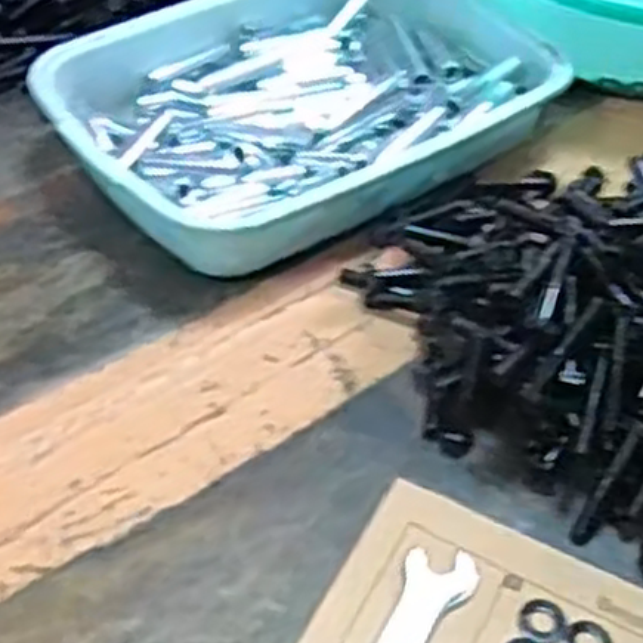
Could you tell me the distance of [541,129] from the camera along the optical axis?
2.542ft

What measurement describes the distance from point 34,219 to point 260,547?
0.30m

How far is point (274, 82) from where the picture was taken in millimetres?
757

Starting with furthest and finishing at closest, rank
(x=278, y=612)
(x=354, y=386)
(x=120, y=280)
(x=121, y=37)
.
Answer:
(x=121, y=37) > (x=120, y=280) > (x=354, y=386) > (x=278, y=612)

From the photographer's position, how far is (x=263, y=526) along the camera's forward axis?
0.51 m

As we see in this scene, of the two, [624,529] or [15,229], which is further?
[15,229]

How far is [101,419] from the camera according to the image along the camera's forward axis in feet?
1.82

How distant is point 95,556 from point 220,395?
0.12 m

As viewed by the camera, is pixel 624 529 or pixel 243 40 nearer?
pixel 624 529

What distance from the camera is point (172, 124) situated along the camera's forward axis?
72.1 cm

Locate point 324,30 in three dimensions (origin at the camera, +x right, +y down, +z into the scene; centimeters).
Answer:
(0.2, -22.8, 82.4)

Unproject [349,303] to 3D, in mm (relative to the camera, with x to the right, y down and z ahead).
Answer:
(17, -11, 626)

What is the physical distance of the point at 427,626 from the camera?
43.5 cm

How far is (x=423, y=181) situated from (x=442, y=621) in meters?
0.32

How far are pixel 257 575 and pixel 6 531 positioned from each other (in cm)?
12.4

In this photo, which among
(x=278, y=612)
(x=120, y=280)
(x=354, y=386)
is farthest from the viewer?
(x=120, y=280)

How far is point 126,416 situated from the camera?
55.7 centimetres

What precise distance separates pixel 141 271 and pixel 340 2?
0.32 m

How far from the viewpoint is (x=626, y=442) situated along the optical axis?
1.639 feet

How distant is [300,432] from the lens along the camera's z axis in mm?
552

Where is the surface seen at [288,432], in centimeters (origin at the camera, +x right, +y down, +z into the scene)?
(-1.7, 5.8, 55.2)

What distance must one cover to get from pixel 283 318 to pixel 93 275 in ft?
0.41
